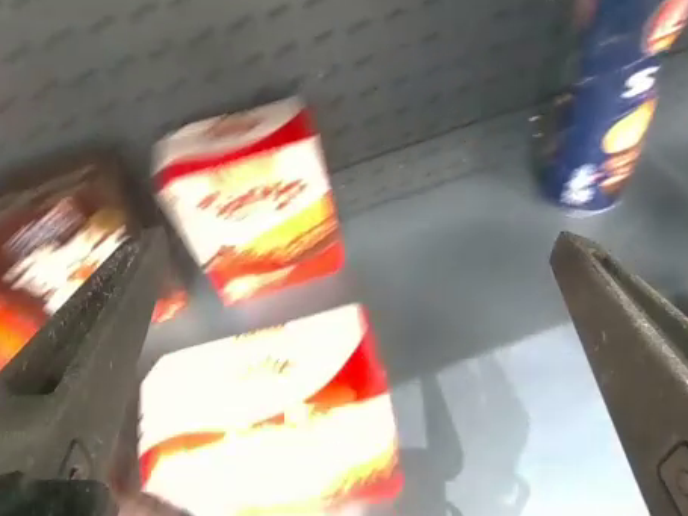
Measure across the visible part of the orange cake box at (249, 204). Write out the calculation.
Real span ≈ 14.0 cm
Edge pixels: (223, 116), (274, 288)
Span in pixels = √((274 - 223)² + (288 - 116)²) = 179 px
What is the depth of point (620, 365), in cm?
9.2
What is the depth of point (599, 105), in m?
0.367
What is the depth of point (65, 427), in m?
0.072
